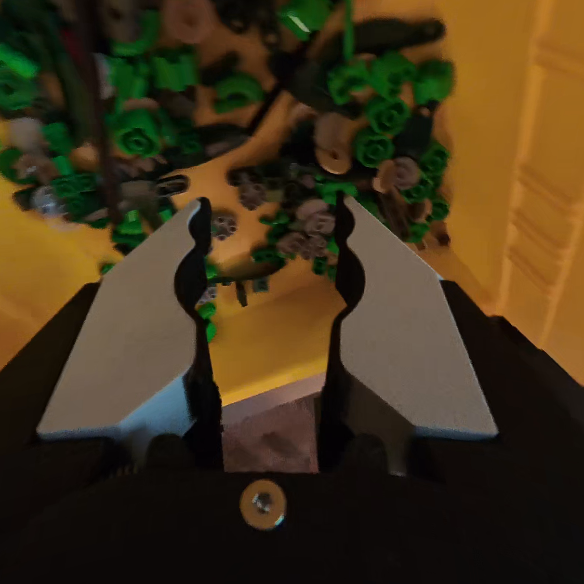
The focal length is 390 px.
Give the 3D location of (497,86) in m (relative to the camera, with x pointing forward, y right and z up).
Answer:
(0.129, 0.071, 0.072)

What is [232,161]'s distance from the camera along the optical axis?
16.8cm

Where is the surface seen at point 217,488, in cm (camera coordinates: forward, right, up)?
(5.6, -1.0, -2.6)

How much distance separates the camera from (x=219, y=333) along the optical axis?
24.8 centimetres

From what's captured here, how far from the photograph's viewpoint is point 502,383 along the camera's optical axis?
2.92 inches

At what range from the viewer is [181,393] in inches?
2.86

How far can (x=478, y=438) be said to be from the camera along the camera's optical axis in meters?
0.07

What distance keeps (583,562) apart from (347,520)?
0.03m

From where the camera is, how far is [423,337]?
8.2cm

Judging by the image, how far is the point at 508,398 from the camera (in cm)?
7.2

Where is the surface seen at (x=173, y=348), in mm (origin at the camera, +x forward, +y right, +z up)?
(78, -24, -11)

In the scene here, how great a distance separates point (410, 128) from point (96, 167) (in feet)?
0.45

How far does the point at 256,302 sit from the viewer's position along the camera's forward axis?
0.815 ft

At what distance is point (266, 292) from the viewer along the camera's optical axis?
0.24 metres
